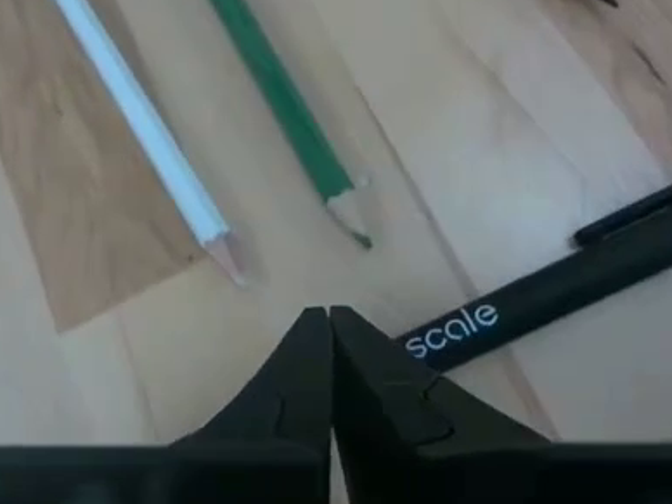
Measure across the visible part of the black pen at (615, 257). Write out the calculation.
Physical size ≈ 1.3 cm
Edge pixels: (599, 222), (628, 285)
Apparent size = √((628 - 599)² + (285 - 222)²) = 69 px
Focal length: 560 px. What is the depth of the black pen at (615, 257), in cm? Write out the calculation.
Depth = focal length · physical size / apparent size = 560 · 1.3 / 69 = 10.6 cm
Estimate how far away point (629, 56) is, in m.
0.117
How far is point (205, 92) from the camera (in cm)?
13.9
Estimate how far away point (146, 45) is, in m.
0.146
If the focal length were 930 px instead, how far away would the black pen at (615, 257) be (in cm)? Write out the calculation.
Depth = focal length · physical size / apparent size = 930 · 1.3 / 69 = 17.5 cm
